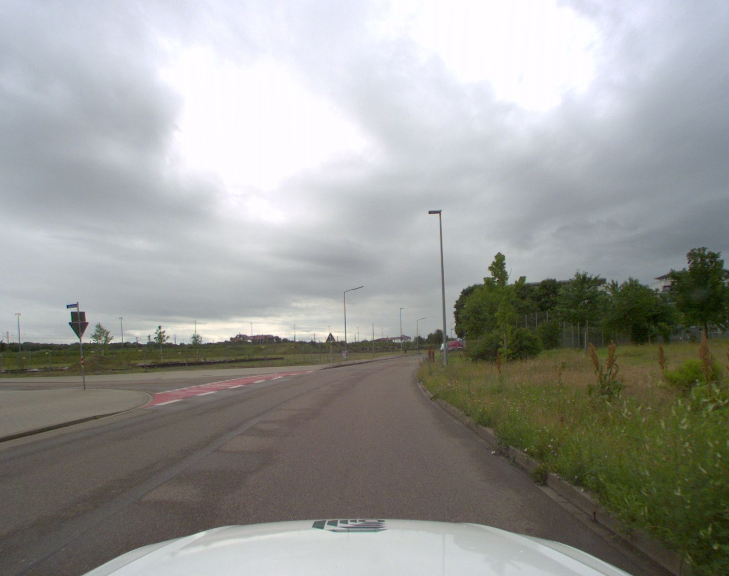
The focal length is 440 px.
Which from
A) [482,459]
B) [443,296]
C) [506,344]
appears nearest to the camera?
[482,459]

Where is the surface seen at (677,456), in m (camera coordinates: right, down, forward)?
(1.82, 0.97, 2.57)

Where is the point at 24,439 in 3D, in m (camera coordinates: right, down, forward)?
(-5.80, 2.52, 7.01)

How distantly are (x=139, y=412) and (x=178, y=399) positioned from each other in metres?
2.77

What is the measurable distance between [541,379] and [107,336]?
6373cm

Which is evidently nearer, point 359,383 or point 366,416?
point 366,416

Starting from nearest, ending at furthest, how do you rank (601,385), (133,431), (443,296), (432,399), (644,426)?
1. (644,426)
2. (133,431)
3. (601,385)
4. (432,399)
5. (443,296)

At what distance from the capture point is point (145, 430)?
7.72 metres

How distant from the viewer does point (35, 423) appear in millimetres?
8206

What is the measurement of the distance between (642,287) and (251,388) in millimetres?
55160

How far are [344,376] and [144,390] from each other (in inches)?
364

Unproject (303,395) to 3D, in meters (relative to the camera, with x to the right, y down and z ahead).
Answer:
(-1.88, 3.29, 13.28)

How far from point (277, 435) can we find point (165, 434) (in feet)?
6.72

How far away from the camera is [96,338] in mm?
59721

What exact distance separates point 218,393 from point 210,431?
7.45 m

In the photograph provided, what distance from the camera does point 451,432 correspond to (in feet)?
23.9

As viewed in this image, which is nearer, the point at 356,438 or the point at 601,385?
the point at 356,438

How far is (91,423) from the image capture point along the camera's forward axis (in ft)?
28.4

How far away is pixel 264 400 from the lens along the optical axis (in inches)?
486

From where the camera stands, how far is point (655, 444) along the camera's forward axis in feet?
9.38

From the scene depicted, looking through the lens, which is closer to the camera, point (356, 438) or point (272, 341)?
point (356, 438)

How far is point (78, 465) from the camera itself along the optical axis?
530 cm

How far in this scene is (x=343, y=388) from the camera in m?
15.4
